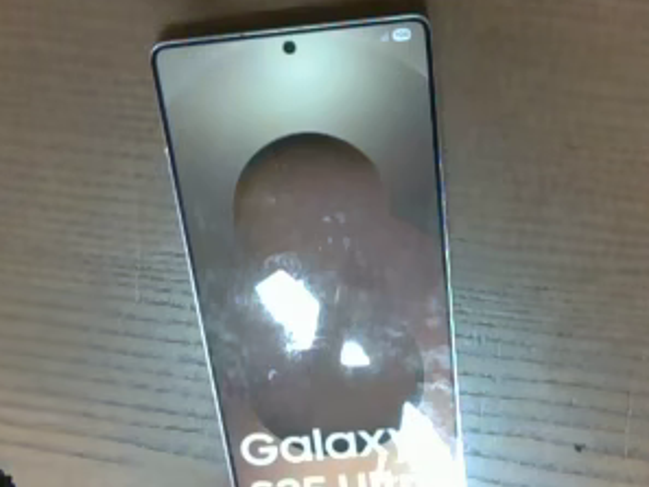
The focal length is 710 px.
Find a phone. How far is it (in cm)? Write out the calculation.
Position in the image: (298, 105)
Endpoints: (195, 289), (447, 262)
Size in pixels = sqrt((447 - 195)^2 + (289 - 262)^2) = 253 px
Actual size: about 7.6 cm
Distance = focal length * actual size / size in pixels = 710 * 7.6 / 253 = 21.3 cm
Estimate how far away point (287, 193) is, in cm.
20.6
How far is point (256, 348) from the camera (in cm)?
22.0
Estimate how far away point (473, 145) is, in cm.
21.1
